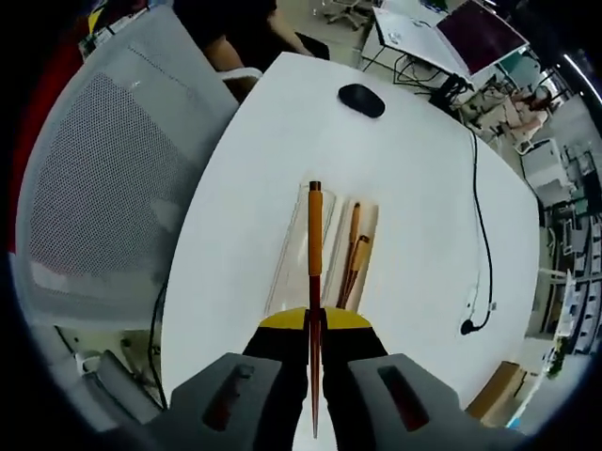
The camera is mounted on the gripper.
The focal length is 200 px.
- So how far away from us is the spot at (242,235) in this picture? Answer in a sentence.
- The depth of the spot at (242,235) is 11.1 inches.
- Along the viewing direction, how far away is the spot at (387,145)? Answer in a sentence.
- Measured from the camera, the spot at (387,145) is 13.6 inches away.
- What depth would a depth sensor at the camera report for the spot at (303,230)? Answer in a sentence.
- From the lens, the spot at (303,230) is about 11.5 inches away.
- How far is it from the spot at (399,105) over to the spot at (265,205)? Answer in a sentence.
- The Euclidean distance from the spot at (399,105) to the spot at (265,205) measures 14.8 inches.
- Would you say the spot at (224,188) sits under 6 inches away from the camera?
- No.
